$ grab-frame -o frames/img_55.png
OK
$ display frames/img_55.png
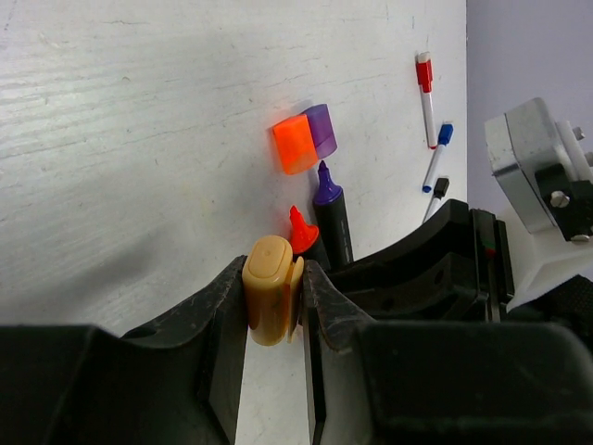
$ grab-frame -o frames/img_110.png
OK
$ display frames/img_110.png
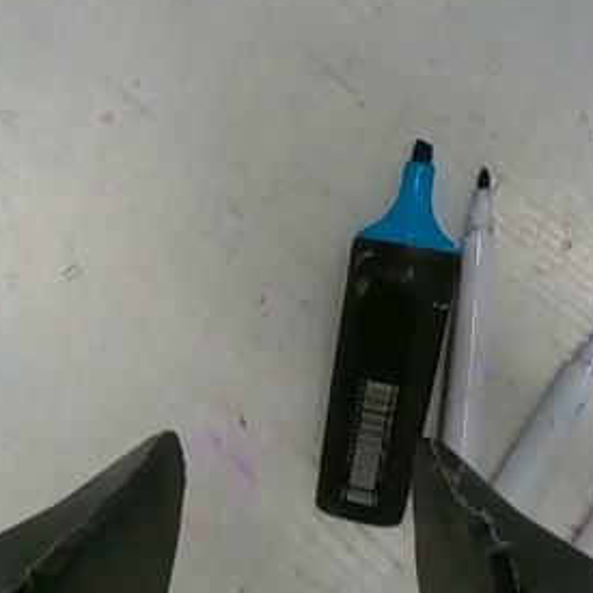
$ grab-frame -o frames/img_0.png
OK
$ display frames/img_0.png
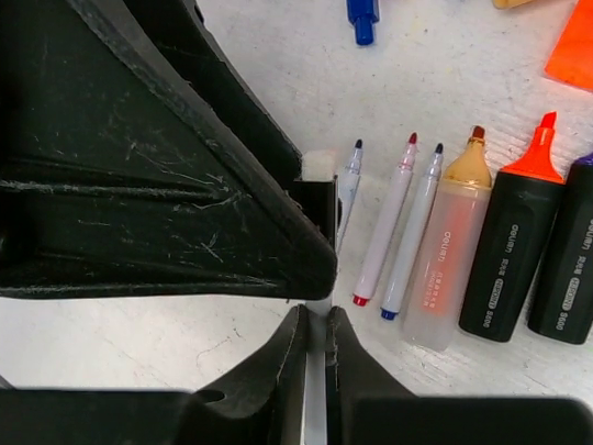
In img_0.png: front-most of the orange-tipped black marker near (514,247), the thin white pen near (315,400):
the thin white pen
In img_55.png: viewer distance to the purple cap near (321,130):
0.238 metres
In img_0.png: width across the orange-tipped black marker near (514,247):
0.027 metres
